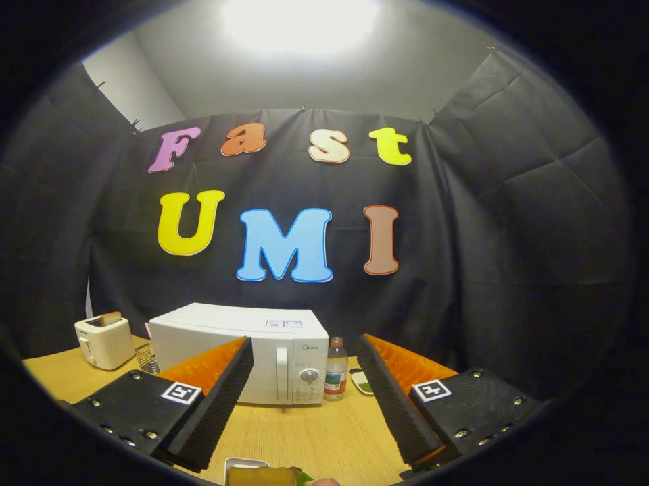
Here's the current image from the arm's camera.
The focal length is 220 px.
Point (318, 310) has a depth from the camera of 74.7 centimeters.
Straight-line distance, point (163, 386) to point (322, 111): 128.8 centimeters.
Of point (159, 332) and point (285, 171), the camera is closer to point (159, 332).
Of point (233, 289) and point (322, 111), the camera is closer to point (233, 289).
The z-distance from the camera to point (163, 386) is 5.5 centimeters.
